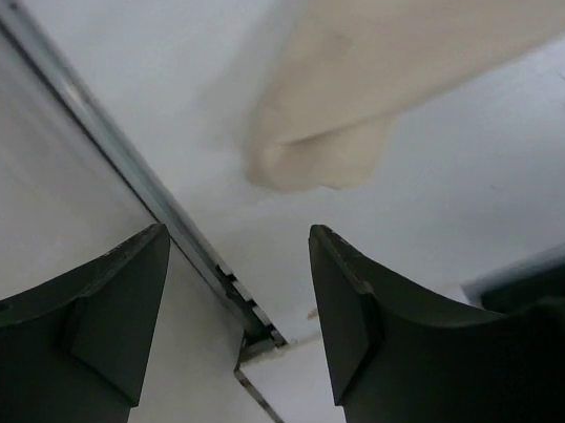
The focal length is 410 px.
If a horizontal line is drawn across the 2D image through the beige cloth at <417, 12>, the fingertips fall below it.
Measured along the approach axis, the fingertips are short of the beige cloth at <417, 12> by 13.4cm.
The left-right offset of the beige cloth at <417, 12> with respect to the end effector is 9.6cm to the right.
